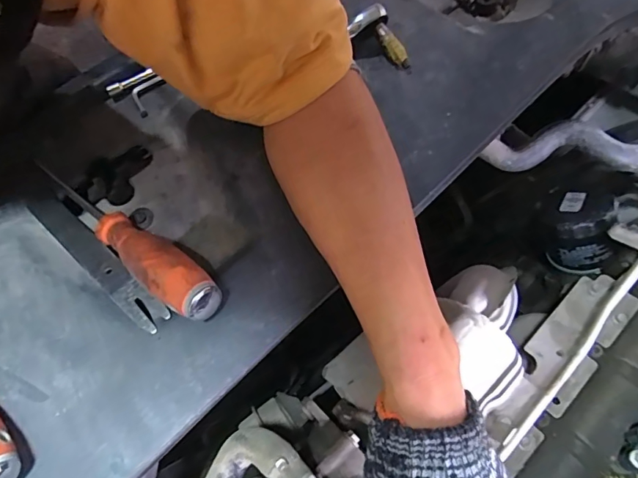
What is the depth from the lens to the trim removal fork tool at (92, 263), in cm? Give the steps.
Opposite edges: (33, 200), (158, 328)
Physical size across the view: about 13.1 cm
Size in pixels = sqrt((158 - 33)^2 + (328 - 200)^2) = 179 px
Focal length: about 450 px
Depth = focal length * physical size / size in pixels = 450 * 13.1 / 179 = 32.9 cm
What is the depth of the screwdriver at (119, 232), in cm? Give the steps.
Opposite edges: (37, 164), (219, 309)
Physical size across the view: about 17.0 cm
Size in pixels = sqrt((219 - 37)^2 + (309 - 164)^2) = 233 px
Depth = focal length * physical size / size in pixels = 450 * 17.0 / 233 = 32.8 cm
